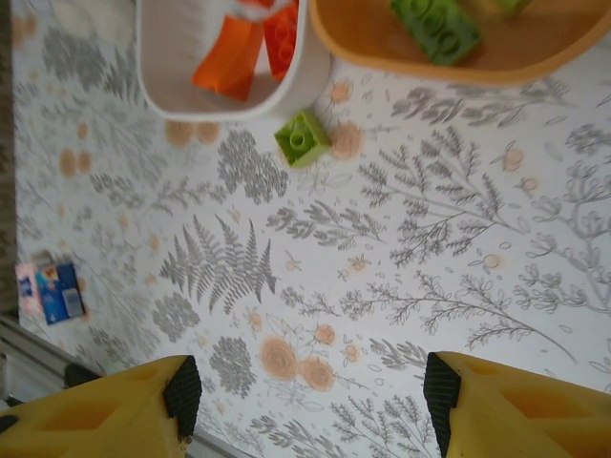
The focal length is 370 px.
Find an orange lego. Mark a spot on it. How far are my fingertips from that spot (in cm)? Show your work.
Where the fingertips would meet: at (313, 370), depth ~ 9.3 cm
Orange lego: at (225, 72), depth ~ 31.1 cm
Forward = object depth - fingertip depth = 31.1 - 9.3 = 21.8 cm
Right of the fingertips ~ -7.0 cm
Down from the fingertips ~ -16.7 cm
Distance = sqrt(forward**2 + right**2 + down**2) = sqrt(21.8**2 + (-7.0)**2 + (-16.7)**2) = 28.3 cm
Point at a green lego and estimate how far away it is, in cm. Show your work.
Position in the image: (302, 138)
Edge pixels: (291, 121), (314, 160)
Size in the image = sqrt((314 - 291)**2 + (160 - 121)**2) = 45 px
True size ~ 3.5 cm
Distance = focal length * true size / size in the image = 370 * 3.5 / 45 = 28.8 cm
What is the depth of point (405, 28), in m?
0.257
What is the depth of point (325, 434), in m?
0.326
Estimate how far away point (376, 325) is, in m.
0.294
